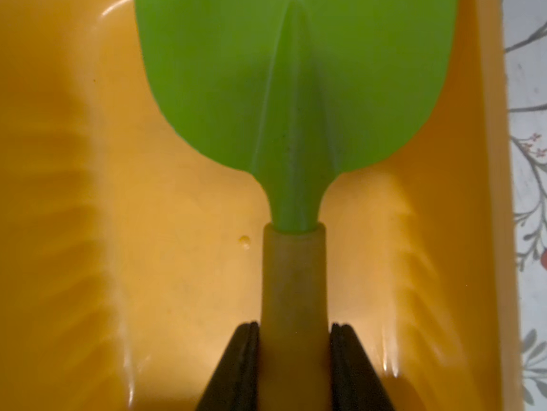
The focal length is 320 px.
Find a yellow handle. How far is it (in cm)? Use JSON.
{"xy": [294, 370], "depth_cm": 7.4}
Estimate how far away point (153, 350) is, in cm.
15.8
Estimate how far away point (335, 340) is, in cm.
8.2
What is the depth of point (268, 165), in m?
0.079
